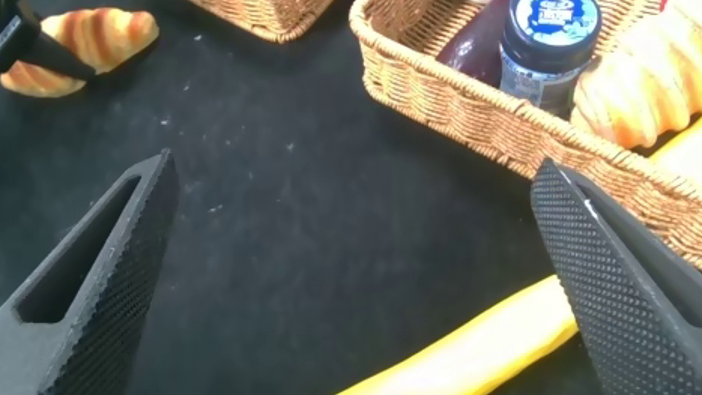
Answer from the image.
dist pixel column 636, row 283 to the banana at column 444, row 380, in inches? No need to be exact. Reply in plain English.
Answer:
The segment joining pixel column 636, row 283 and the banana at column 444, row 380 has a length of 7 in.
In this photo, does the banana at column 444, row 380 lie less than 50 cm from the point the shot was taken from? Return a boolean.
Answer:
true
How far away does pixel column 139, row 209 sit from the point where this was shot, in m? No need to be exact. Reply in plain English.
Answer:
Pixel column 139, row 209 sits 0.10 m from the camera.
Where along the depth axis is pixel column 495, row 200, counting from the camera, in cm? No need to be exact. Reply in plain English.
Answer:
Looking through the camera, pixel column 495, row 200 is about 33 cm away.
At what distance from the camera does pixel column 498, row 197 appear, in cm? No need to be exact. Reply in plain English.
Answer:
Along the camera's viewing axis, pixel column 498, row 197 is 33 cm out.
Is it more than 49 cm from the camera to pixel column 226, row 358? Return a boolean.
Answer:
false
